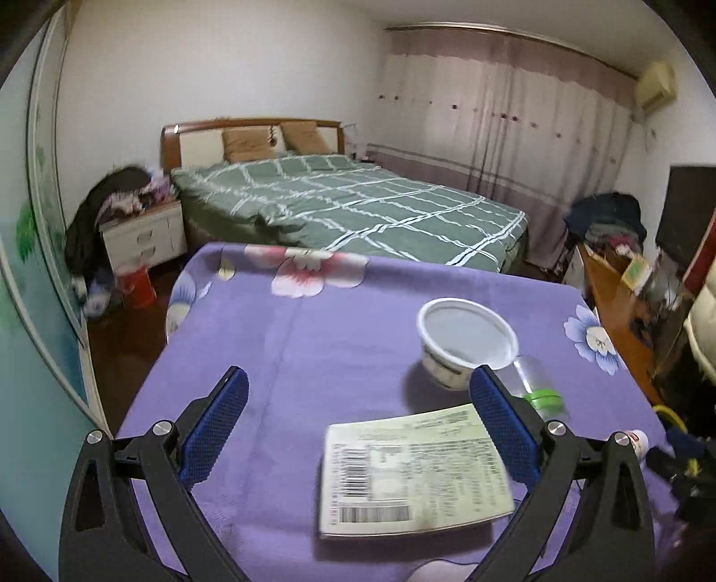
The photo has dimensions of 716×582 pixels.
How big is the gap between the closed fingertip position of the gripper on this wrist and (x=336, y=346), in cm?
13.3

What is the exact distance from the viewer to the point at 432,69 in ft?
7.473

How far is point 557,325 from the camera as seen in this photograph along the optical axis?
320 mm

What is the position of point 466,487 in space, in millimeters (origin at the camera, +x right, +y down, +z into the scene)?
(66, 115, 125)

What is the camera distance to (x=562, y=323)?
1.055ft

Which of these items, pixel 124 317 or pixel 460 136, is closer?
pixel 124 317

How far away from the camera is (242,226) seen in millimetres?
1098

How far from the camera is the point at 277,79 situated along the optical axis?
1.848m

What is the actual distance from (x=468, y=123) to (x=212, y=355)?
3.173 meters

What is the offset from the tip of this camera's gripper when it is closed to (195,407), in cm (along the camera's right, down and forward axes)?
(-5.3, 0.3, -5.5)

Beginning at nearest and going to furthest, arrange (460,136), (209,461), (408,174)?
(209,461) → (460,136) → (408,174)

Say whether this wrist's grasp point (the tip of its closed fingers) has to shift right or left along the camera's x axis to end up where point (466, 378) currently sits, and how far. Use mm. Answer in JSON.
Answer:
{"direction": "right", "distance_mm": 87}

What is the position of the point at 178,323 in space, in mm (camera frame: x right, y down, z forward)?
(-222, 35, 293)

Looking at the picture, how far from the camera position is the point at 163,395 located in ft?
0.592

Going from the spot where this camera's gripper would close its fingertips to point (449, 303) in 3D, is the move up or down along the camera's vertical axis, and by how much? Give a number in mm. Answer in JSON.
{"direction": "up", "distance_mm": 27}

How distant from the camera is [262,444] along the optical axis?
0.549ft

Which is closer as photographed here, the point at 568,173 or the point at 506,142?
the point at 568,173

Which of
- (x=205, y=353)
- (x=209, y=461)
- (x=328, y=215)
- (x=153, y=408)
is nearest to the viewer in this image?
(x=209, y=461)

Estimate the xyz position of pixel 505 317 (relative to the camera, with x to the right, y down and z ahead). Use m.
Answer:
(0.200, 0.030, 0.327)

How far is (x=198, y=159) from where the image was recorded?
1655 mm

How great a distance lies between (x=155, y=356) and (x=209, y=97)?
190.5cm

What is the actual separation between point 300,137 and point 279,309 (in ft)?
7.888

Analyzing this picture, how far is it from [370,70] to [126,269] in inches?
128.62

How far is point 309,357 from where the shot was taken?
24.6 centimetres

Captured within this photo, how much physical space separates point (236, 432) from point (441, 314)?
0.204 m

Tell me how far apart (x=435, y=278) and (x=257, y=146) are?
6.997 ft

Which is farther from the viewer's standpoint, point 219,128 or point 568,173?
point 568,173
